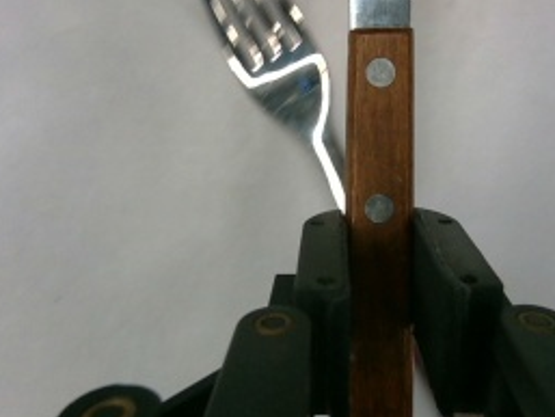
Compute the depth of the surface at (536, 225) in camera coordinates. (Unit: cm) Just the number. 14
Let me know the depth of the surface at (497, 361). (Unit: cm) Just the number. 6
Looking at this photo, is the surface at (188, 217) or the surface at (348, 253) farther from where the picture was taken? surface at (188, 217)
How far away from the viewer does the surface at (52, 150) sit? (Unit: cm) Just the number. 15
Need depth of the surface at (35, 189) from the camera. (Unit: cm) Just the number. 15
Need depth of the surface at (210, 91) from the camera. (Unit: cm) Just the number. 15
